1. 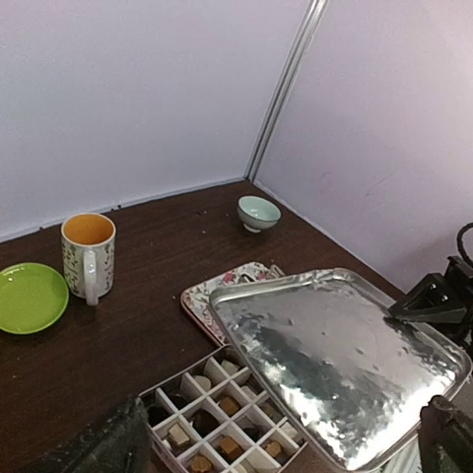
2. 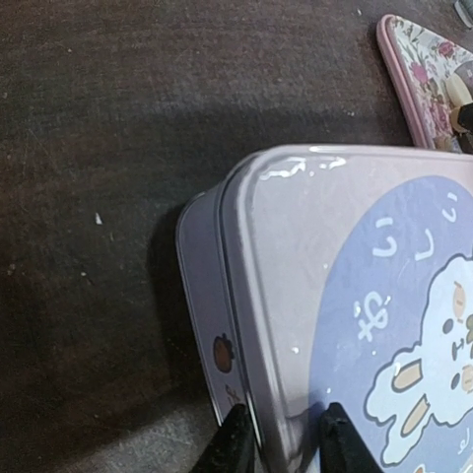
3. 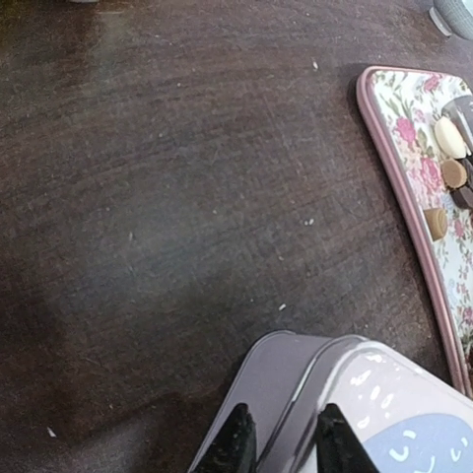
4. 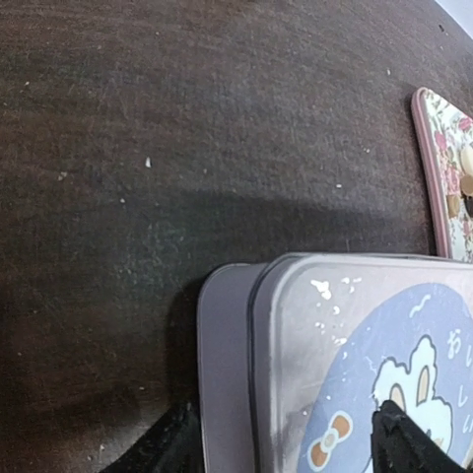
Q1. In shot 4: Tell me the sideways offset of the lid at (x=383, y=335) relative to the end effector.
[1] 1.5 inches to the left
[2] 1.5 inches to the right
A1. [2]

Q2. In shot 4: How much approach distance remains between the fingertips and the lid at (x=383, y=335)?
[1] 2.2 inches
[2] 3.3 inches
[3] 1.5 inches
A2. [3]

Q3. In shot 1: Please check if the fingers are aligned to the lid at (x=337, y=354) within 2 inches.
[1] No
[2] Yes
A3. [1]

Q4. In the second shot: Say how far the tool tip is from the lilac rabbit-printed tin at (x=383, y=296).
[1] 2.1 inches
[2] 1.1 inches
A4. [1]

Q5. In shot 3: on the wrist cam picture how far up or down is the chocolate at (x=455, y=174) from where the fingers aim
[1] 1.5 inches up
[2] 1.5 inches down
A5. [1]

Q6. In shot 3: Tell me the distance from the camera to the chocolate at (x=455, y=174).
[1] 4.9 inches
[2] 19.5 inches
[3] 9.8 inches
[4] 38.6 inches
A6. [3]

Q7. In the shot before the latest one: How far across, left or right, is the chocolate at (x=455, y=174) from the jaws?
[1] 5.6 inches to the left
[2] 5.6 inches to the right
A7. [2]

